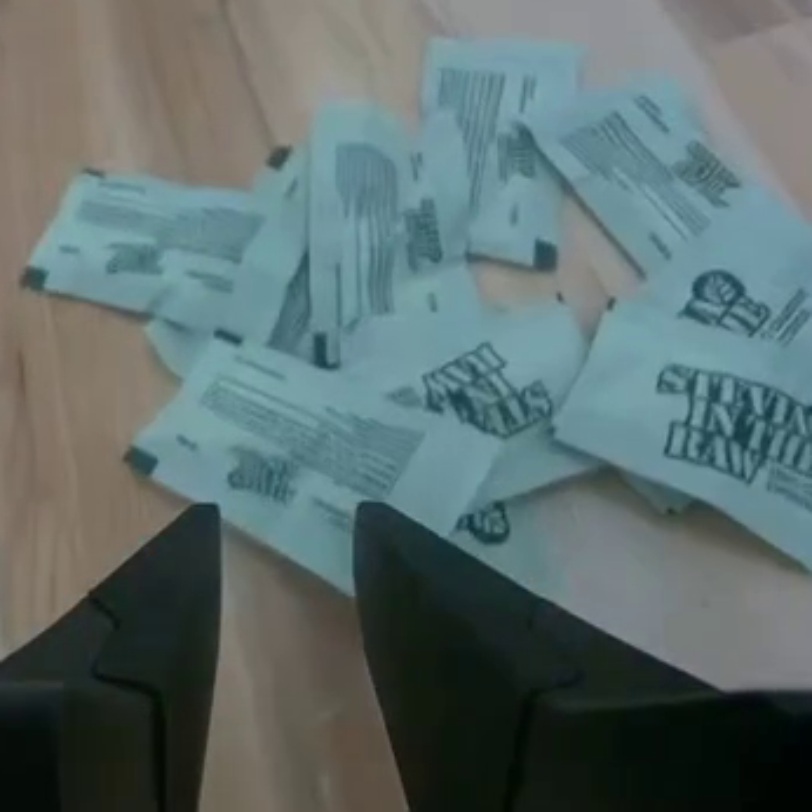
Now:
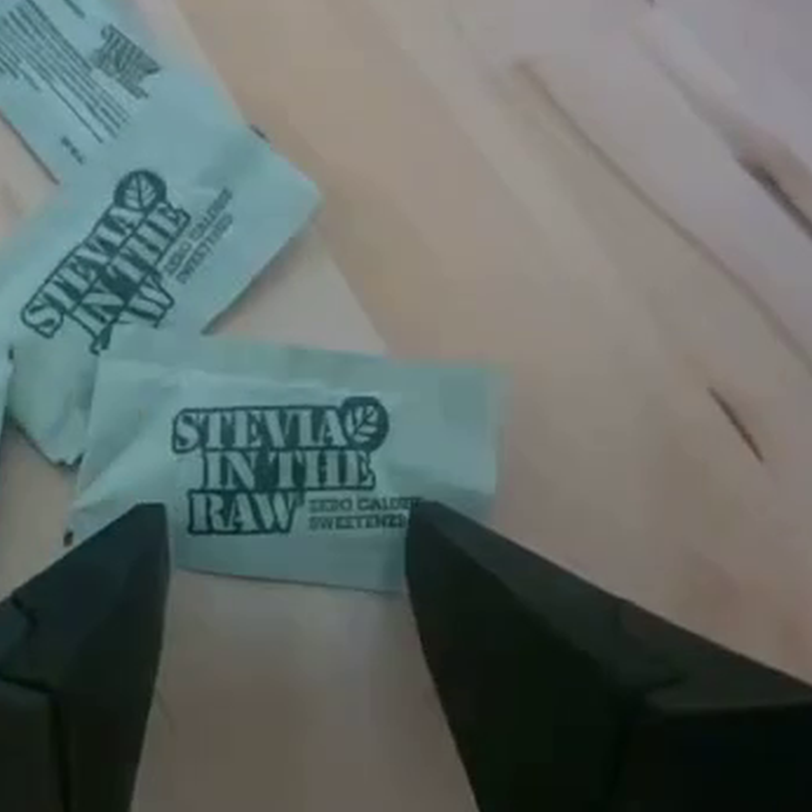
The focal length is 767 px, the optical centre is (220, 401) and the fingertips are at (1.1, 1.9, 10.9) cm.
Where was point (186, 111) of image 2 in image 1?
[764, 222]
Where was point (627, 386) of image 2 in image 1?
out of view
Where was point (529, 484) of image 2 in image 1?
out of view
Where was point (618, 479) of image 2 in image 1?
out of view
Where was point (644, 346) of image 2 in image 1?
out of view
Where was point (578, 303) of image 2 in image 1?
out of view
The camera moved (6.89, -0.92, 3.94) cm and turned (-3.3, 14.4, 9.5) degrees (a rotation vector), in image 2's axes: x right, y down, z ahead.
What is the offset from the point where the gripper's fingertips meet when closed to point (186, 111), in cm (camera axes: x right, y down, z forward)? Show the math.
Match in image 1: (764, 222)
Lens distortion: small
Corrected for the turn = (764, 222) rotated by (3.3, -14.4, -9.5) degrees = (486, 136)
Shift in x = 486 - 186 = 300 px
Pixels from centre = 486 - 220 = 266 px
Depth = (focal length * move right - pixels from centre * move ahead) / shift = (767 * 6.89 - 266 * 3.94) / 300 = (5284.63 - 1048.04) / 300 = 4236.59 / 300 = 14.1 cm
Right of the camera = (x - centre x) * depth / focal length = (186 - 220) * 14.1 / 767 = -0.6 cm
Down from the camera = (y - centre y) * depth / focal length = (111 - 401) * 14.1 / 767 = -5.3 cm
Offset = (right, down, depth) - fingertips = (-0.6, -5.3, 14.1) - (1.1, 1.9, 10.9) = (-1.7, -7.2, 3.2) cm
Is that point where the fingertips would close? no
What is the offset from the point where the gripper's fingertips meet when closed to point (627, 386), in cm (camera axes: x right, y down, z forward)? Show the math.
Match in image 1: out of view, so can't triangulate
Depth by eye ≈ 12.7 cm
Right of the camera = (x - centre x) * depth / focal length = (627 - 220) * 12.7 / 767 = 6.7 cm
Down from the camera = (y - centre y) * depth / focal length = (386 - 401) * 12.7 / 767 = -0.2 cm
Offset = (right, down, depth) - fingertips = (6.7, -0.2, 12.7) - (1.1, 1.9, 10.9) = (5.6, -2.1, 1.8) cm
Is that point where the fingertips would close? no
